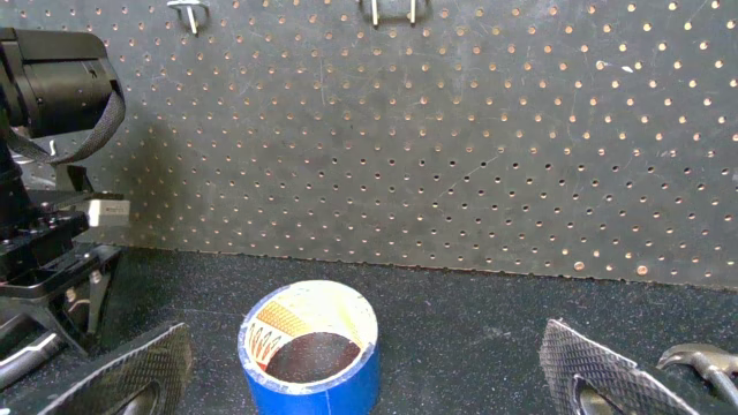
do i go right to grab the hammer? Return a boolean. true
do i go right to grab the tape roll? Return a boolean. false
Is the gripper going to be short of the tape roll even after moving 30 cm in the direction it points? Return a boolean. false
